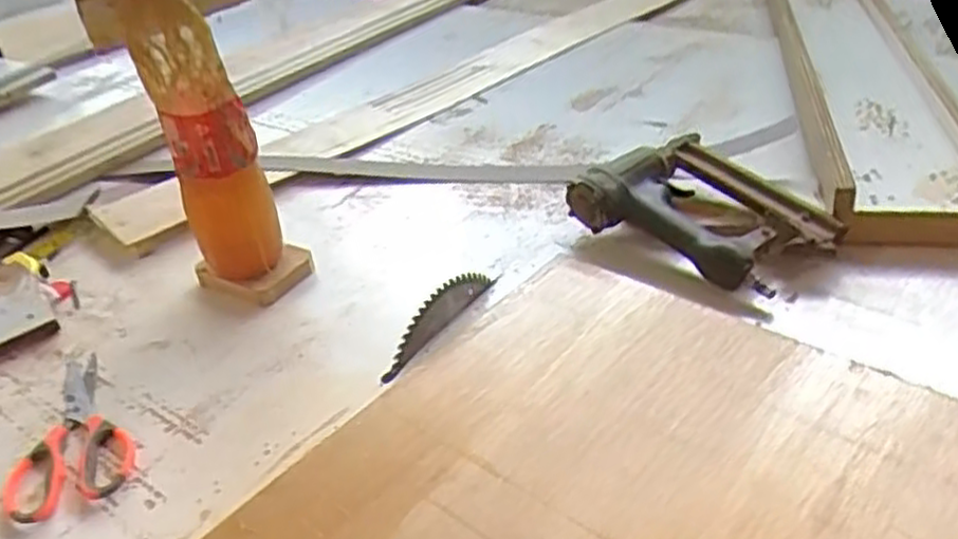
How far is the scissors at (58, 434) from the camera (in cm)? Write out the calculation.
Opposite edges: (96, 355), (10, 519)
Real size across the line of sight ≈ 15.6 cm
Apparent size = √((96 − 10)² + (519 − 355)²) = 185 px
Focal length ≈ 790 px
Depth = focal length × real size ÷ apparent size = 790 × 15.6 ÷ 185 = 66.6 cm
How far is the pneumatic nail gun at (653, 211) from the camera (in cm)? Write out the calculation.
Opposite edges: (619, 156), (833, 249)
Real size across the line of sight ≈ 23.1 cm
Apparent size = √((833 − 619)² + (249 − 156)²) = 233 px
Depth = focal length × real size ÷ apparent size = 790 × 23.1 ÷ 233 = 78.3 cm
